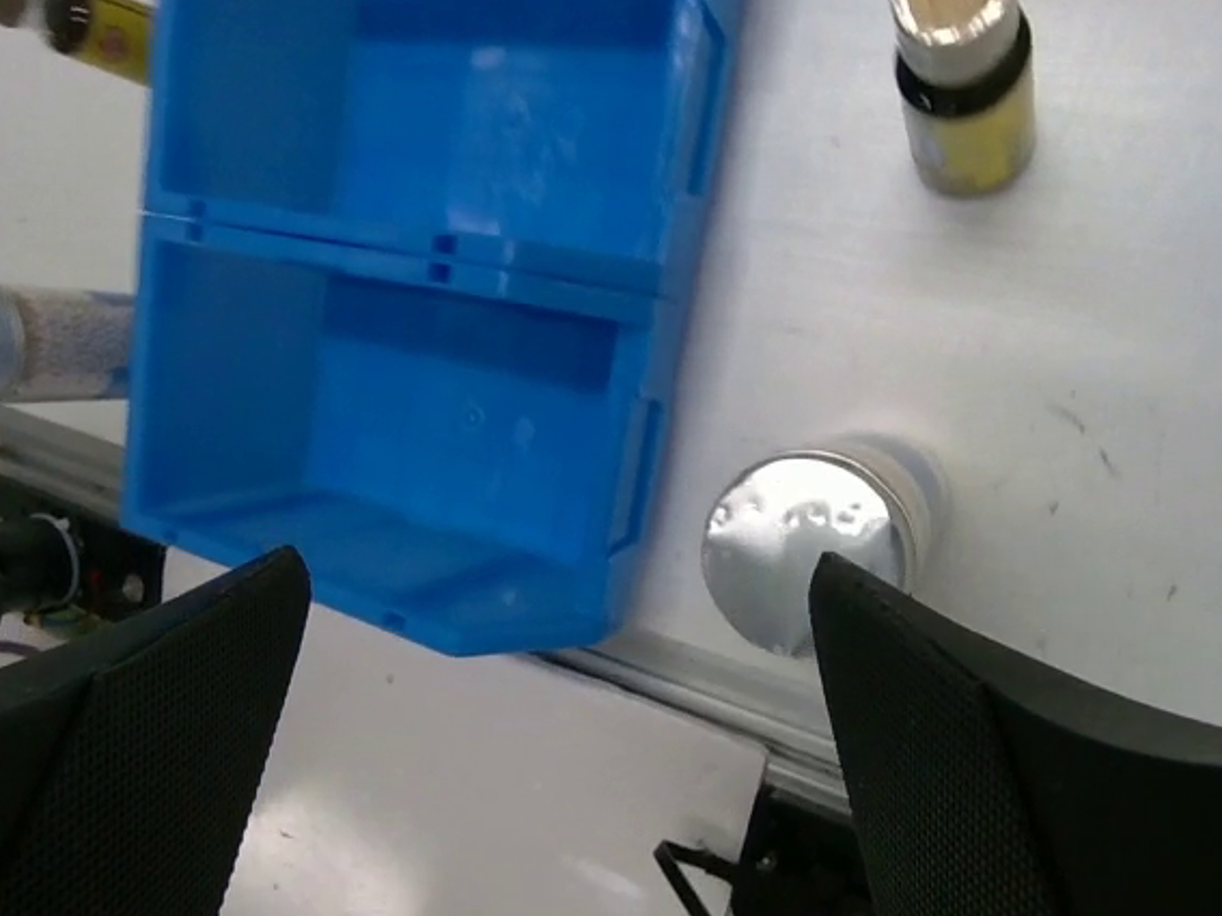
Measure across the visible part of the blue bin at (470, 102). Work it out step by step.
Real size ≈ 25.3 cm
Edge pixels: (157, 30), (719, 121)
Size in pixels = √((719 - 157)² + (121 - 30)²) = 569 px
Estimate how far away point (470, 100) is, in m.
0.430
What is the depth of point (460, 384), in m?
0.451
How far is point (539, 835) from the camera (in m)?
0.455
